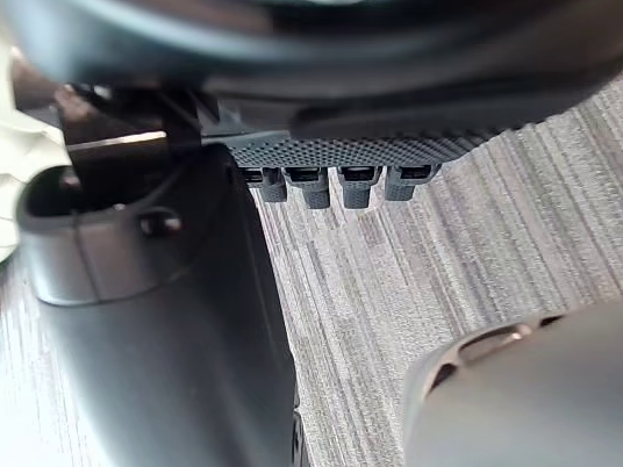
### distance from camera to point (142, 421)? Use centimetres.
The camera is 4.8 centimetres from point (142, 421).

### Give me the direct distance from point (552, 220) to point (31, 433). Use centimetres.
Roughly 162.4 centimetres in a straight line.

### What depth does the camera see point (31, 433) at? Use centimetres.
The camera is 115.9 centimetres from point (31, 433).

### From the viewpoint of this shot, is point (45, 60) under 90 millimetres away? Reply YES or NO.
YES

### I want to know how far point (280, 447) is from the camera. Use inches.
Point (280, 447) sits about 2.5 inches away.

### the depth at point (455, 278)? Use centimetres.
Somewhere near 56.9 centimetres.

